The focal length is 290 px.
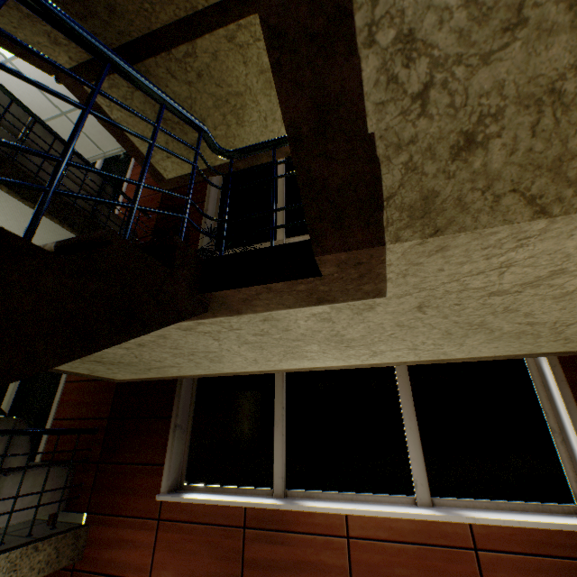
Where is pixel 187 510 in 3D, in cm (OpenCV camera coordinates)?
(-106, 234, 304)

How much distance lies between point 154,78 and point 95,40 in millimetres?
3366

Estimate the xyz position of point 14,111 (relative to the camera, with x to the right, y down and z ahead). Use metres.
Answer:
(-3.26, -2.11, 3.44)

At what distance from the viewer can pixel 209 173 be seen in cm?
513

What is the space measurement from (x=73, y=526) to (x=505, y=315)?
4702 mm

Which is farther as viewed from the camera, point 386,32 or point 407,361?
point 407,361

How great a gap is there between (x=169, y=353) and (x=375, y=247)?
2.08 m

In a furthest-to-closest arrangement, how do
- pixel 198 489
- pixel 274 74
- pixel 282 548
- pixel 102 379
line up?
pixel 102 379 → pixel 198 489 → pixel 282 548 → pixel 274 74

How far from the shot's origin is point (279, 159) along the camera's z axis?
4863 mm

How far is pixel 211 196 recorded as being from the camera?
504 centimetres

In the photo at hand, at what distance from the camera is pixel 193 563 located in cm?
283

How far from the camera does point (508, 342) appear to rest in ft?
7.15

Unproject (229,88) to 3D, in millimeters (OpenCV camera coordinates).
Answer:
(-788, -2665, 3850)

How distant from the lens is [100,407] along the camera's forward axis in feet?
12.8

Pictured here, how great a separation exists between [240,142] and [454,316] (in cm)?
420

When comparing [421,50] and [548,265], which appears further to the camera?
[548,265]

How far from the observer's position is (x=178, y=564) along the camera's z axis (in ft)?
9.37

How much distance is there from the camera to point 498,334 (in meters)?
1.98

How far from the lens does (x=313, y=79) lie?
79cm

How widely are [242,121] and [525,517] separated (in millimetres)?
5357

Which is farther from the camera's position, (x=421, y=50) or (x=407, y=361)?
(x=407, y=361)

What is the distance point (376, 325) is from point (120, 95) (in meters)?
4.54

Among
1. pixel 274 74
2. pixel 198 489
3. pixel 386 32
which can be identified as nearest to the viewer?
pixel 386 32
